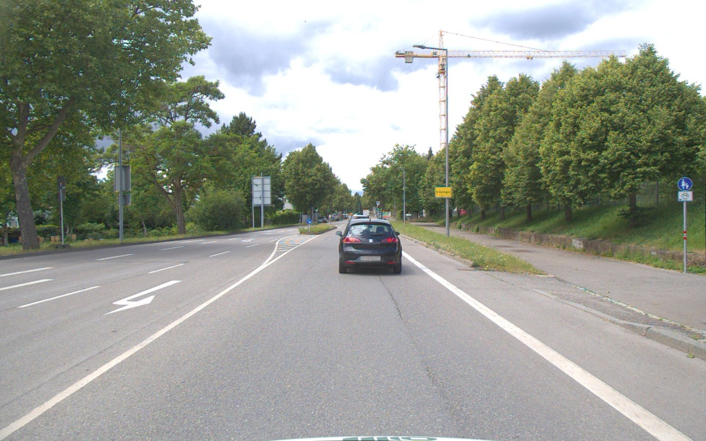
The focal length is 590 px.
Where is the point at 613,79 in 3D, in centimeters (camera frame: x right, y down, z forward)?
(1119, -576, 2609)

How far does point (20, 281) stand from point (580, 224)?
29239 mm

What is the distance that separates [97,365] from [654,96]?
25714 mm

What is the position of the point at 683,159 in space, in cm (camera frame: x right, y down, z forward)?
(1394, -236, 2552)

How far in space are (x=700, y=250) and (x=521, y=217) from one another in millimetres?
30678

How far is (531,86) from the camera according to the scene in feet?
147

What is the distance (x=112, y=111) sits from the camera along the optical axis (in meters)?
27.7

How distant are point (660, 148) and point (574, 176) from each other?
3623 mm

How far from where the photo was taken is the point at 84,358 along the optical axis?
6.49 meters

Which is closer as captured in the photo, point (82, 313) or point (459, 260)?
point (82, 313)

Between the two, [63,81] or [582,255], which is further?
[582,255]

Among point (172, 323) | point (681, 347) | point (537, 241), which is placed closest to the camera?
point (681, 347)

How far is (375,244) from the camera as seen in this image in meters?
15.2

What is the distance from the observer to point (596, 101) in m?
26.1

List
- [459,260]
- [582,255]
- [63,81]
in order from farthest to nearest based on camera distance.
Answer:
[582,255] > [63,81] > [459,260]

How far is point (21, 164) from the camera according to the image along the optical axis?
82.3 ft

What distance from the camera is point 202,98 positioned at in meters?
45.3

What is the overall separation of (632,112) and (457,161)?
28.4m

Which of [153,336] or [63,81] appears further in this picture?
[63,81]

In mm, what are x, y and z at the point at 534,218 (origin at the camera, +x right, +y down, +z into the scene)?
(13660, 149, 46119)

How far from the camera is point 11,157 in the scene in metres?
26.6

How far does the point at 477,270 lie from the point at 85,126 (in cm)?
2067

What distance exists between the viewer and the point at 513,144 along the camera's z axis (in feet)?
126
